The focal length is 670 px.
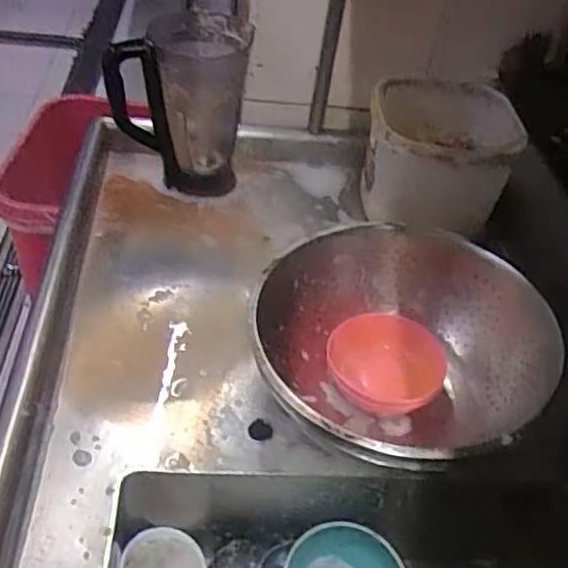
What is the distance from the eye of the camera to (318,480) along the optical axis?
0.74 metres

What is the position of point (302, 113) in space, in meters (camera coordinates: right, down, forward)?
(0.031, -0.288, 1.147)

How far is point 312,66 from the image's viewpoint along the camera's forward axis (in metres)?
1.12

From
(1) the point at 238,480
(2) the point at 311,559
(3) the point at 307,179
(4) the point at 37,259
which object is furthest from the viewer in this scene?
(4) the point at 37,259

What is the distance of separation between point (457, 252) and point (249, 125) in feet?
1.63

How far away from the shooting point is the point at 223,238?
1.02m

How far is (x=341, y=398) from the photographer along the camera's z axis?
802 millimetres

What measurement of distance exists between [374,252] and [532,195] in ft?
1.33

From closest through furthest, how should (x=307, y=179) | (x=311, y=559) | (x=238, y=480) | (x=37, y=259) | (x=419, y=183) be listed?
(x=238, y=480) < (x=311, y=559) < (x=419, y=183) < (x=307, y=179) < (x=37, y=259)

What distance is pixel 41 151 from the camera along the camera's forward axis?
1436 mm

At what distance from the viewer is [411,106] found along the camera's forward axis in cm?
109.6

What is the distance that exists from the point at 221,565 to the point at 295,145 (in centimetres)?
67.3

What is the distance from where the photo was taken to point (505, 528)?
2.598 feet

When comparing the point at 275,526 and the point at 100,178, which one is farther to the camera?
the point at 100,178

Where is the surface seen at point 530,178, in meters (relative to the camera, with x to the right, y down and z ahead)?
(0.393, -0.168, 1.091)

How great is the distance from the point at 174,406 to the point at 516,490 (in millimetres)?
400

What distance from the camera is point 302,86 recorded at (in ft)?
3.71

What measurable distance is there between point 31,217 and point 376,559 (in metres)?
0.85

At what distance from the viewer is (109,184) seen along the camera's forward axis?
1.06 m

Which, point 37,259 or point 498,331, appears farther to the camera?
point 37,259

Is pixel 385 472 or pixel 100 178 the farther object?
pixel 100 178

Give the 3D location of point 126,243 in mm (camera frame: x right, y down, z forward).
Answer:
(-233, -60, 992)

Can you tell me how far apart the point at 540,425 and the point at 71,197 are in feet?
2.39
